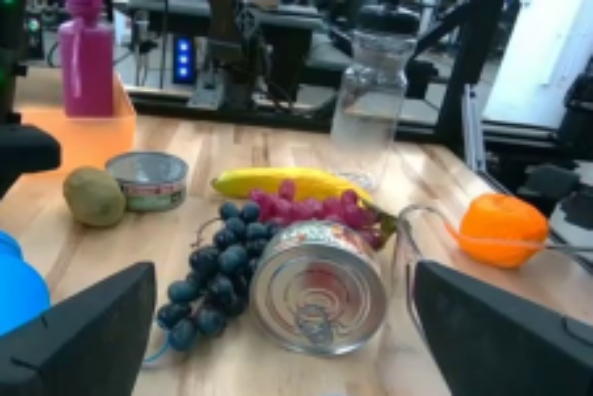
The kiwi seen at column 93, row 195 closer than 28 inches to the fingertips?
Yes.
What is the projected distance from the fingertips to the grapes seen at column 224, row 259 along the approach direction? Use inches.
7.0 inches.
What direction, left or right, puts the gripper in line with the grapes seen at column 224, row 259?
Left.
